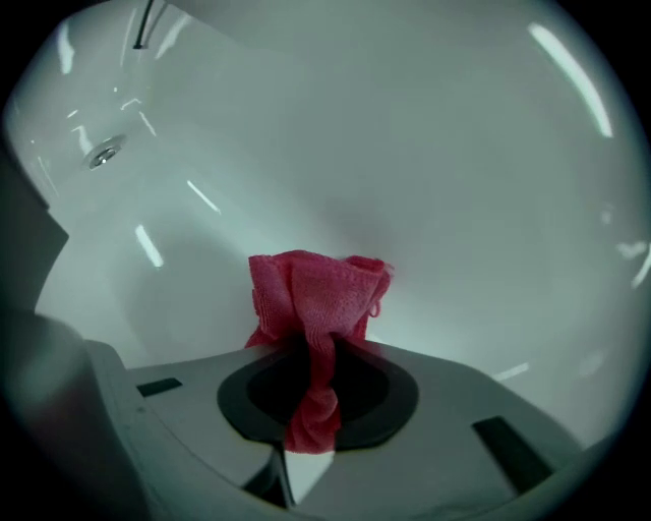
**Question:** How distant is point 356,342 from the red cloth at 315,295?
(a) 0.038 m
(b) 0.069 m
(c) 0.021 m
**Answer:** a

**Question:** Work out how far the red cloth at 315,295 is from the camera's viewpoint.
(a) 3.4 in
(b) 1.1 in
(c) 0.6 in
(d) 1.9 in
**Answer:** a

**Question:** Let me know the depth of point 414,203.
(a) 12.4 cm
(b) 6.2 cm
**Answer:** a

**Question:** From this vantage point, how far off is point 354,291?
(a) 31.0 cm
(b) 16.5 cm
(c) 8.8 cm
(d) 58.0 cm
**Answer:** c

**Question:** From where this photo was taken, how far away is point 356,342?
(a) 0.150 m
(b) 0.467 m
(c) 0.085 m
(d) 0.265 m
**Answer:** c

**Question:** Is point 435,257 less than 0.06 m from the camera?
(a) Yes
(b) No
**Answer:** b

